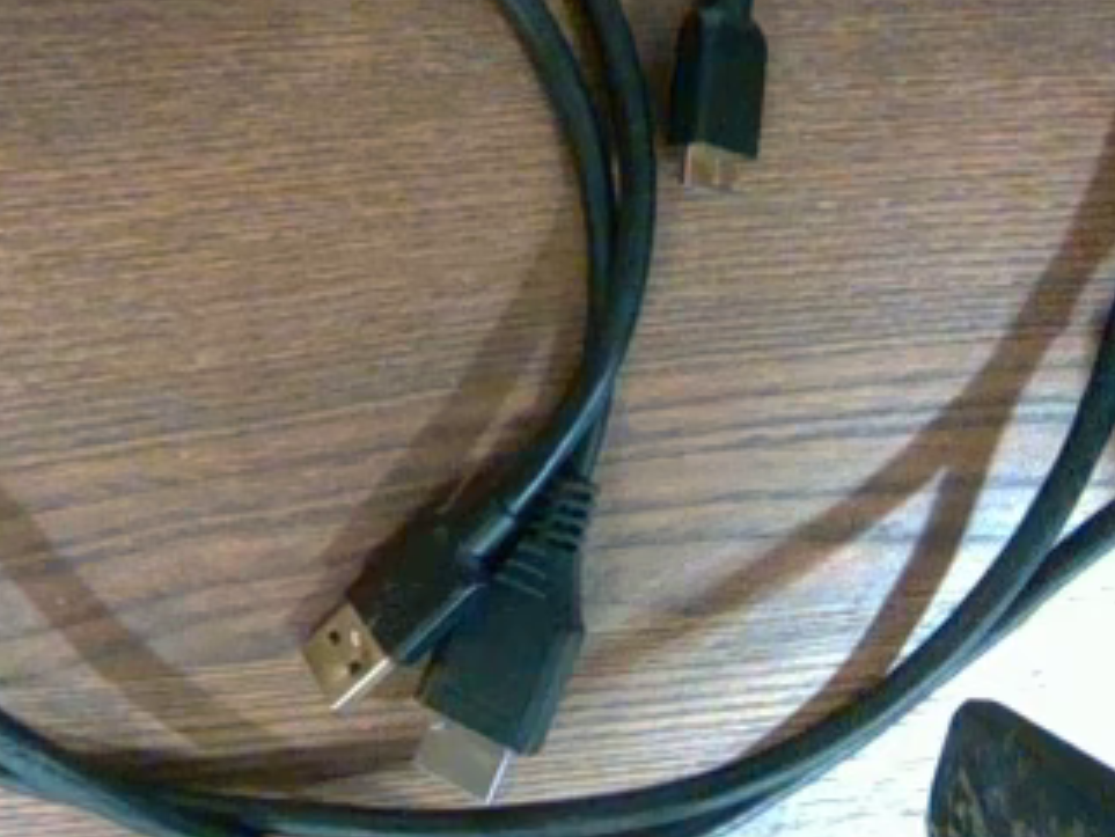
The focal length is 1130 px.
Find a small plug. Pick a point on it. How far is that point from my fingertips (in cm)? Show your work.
Where the fingertips would meet: at (455, 755), depth ~ 9.5 cm
Small plug: at (720, 71), depth ~ 17.5 cm
Ahead = object depth - fingertip depth = 17.5 - 9.5 = 8.0 cm
Right of the fingertips ~ 4.0 cm
Down from the fingertips ~ -7.8 cm
Straight-line distance = sqrt(ahead**2 + right**2 + down**2) = sqrt(8.0**2 + 4.0**2 + (-7.8)**2) = 11.9 cm
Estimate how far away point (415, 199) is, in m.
0.178
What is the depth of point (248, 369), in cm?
17.7
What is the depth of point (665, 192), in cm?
18.5
